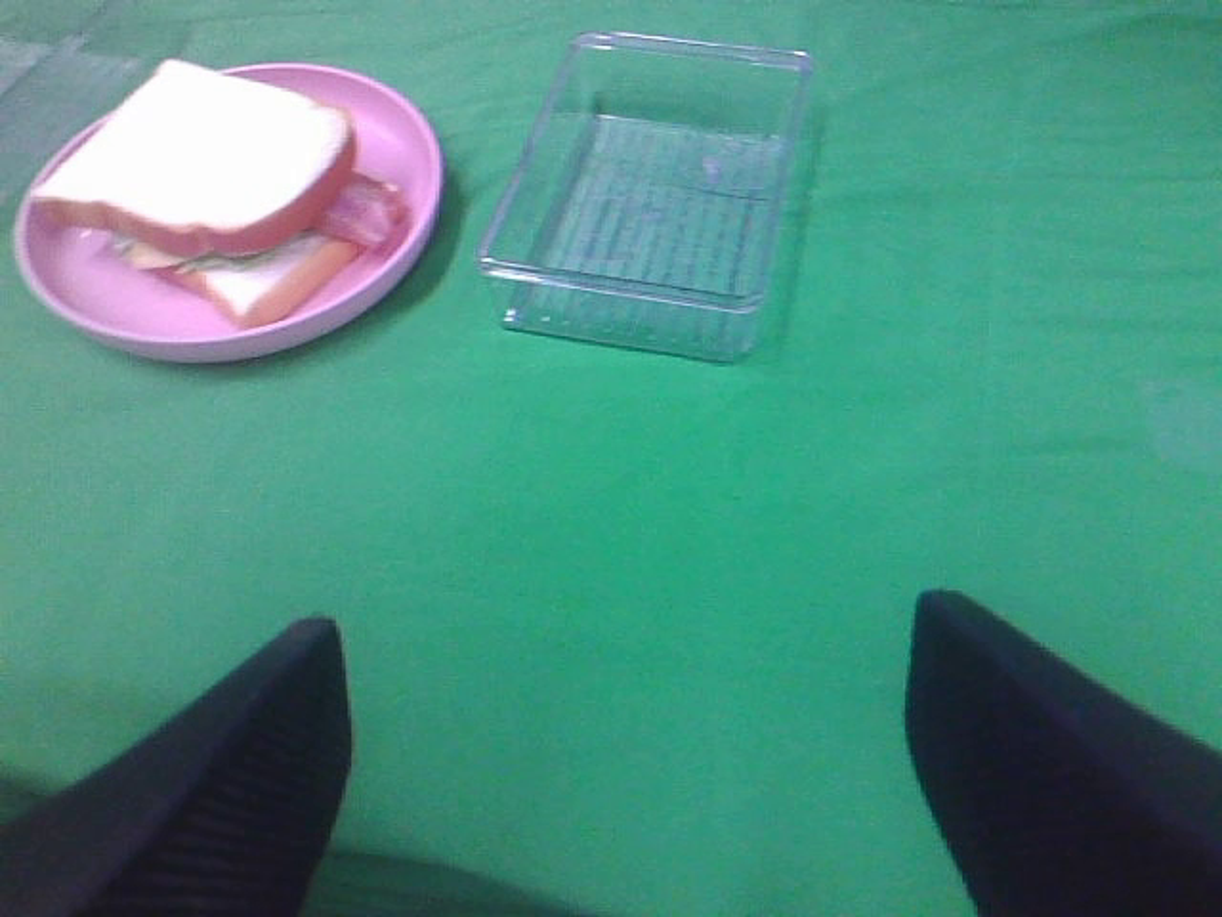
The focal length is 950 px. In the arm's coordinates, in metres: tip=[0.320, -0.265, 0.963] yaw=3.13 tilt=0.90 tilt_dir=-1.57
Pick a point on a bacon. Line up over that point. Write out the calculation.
Bacon: at (367, 211)
Going straight down, the gripper lands at: (604, 878)
Error right in the image ≈ -0.121 m
Error up in the image ≈ 0.309 m
Image right, in the arm's axes = (cos(yaw), sin(yaw)) = (cos(3.13), sin(3.13)) = (-1.000, 0.012)
Image up, in the arm's axes = (-sin(yaw), cos(yaw)) = (-0.012, -1.000)
Move = error right × image right + error up × image up = -0.121 × (-1.000, 0.012) + 0.309 × (-0.012, -1.000) = (0.117, -0.310) m
Target = tip + move = (0.320, -0.265) + (0.117, -0.310) = (0.437, -0.575) m
Length of the move = √(0.117² + (-0.310)²) = 0.331 m
Lined up before moving (within 0.02 m)? 0.331 ≥ 0.02, so no
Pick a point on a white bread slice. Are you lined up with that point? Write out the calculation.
White bread slice: at (210, 163)
Going straight down, the gripper lands at: (604, 878)
Error right in the image ≈ -0.191 m
Error up in the image ≈ 0.313 m
Image right, in the arm's axes = (cos(yaw), sin(yaw)) = (cos(3.13), sin(3.13)) = (-1.000, 0.012)
Image up, in the arm's axes = (-sin(yaw), cos(yaw)) = (-0.012, -1.000)
Move = error right × image right + error up × image up = -0.191 × (-1.000, 0.012) + 0.313 × (-0.012, -1.000) = (0.187, -0.315) m
Target = tip + move = (0.320, -0.265) + (0.187, -0.315) = (0.507, -0.580) m
Length of the move = √(0.187² + (-0.315)²) = 0.366 m
Lined up (within 0.02 m)? 0.366 ≥ 0.02, so no
